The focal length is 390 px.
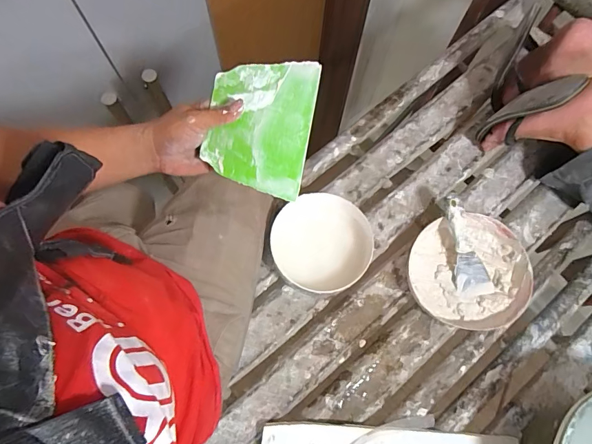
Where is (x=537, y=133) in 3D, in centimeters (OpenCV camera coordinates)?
(41.5, -15.0, 66.5)

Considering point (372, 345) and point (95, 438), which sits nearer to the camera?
point (95, 438)

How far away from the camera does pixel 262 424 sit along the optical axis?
628 millimetres

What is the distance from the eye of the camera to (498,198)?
0.76 metres

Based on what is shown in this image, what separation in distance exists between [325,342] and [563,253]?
47.9 centimetres

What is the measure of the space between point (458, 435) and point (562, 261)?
0.38 metres

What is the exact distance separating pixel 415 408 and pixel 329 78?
3.688 ft

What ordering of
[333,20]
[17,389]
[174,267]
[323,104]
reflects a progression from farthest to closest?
[323,104] → [333,20] → [174,267] → [17,389]

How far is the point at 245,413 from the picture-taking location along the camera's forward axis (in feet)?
2.08

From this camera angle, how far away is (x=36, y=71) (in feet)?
2.49

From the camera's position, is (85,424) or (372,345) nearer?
(85,424)

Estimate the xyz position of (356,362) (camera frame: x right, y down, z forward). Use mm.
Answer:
(109, 250, 673)

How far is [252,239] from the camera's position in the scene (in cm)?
62.7

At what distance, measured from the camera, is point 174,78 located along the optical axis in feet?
3.44

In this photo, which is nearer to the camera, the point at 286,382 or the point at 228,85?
the point at 228,85

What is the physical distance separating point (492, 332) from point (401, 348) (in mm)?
163

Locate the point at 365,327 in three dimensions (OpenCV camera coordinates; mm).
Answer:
(126, 192, 688)

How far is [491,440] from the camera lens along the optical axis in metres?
0.61

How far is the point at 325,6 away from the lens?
1241 millimetres

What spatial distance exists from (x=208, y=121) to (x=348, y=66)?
1.02m

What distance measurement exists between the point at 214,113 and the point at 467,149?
0.55 meters

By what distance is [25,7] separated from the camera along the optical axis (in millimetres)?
694

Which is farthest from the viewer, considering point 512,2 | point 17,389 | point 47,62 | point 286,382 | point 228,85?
point 512,2
